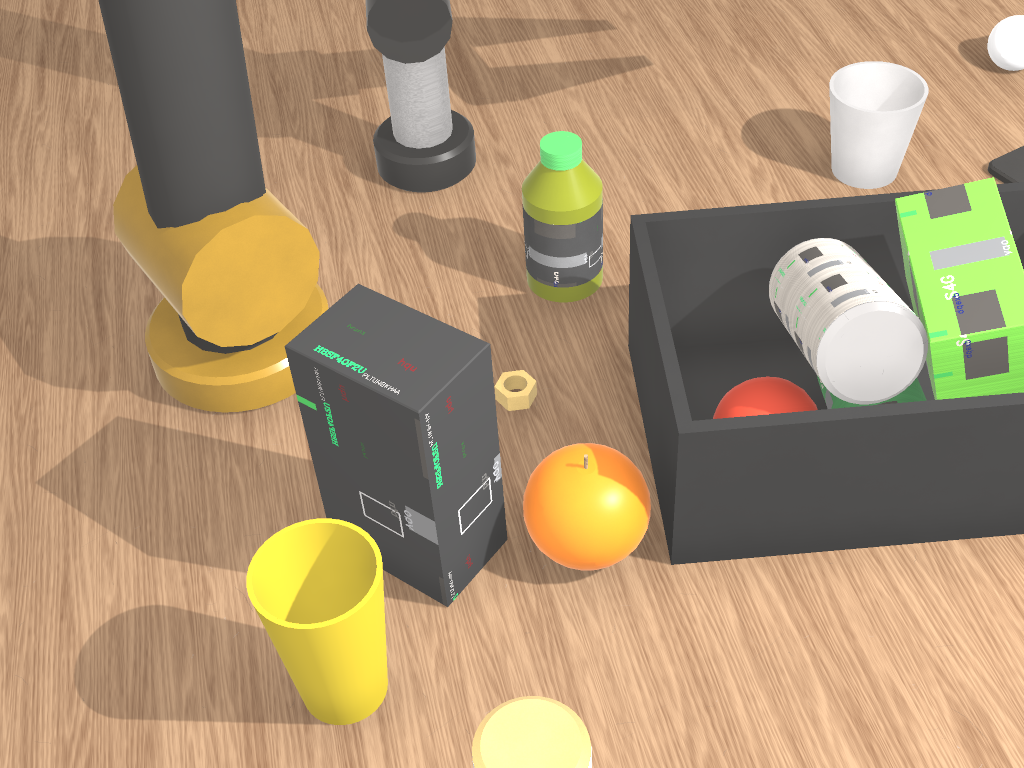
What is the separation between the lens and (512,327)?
3.135 ft

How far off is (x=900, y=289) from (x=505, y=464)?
12.10 inches

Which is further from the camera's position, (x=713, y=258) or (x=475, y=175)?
(x=475, y=175)

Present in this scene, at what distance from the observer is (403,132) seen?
1061 millimetres

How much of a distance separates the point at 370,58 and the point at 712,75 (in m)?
0.33

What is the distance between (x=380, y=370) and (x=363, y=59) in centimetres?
64.4

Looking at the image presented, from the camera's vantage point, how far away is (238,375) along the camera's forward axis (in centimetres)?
88.4

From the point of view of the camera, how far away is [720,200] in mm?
1053

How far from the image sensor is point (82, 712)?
29.14 inches

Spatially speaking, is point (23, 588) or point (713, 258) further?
point (713, 258)

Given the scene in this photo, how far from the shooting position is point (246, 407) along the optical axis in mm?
900

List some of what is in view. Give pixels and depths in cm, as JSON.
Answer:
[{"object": "bottle", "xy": [563, 222], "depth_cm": 91.9}, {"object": "cup", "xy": [322, 590], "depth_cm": 72.1}]

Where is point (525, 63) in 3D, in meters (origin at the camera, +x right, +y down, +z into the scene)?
(0.013, -0.307, 1.220)

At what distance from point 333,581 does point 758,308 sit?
0.37 meters

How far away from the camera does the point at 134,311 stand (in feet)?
3.25

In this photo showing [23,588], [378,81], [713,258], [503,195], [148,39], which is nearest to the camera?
[148,39]

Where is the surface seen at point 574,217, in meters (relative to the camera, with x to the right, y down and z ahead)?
(0.045, -0.120, 0.917)

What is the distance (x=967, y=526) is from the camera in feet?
2.58
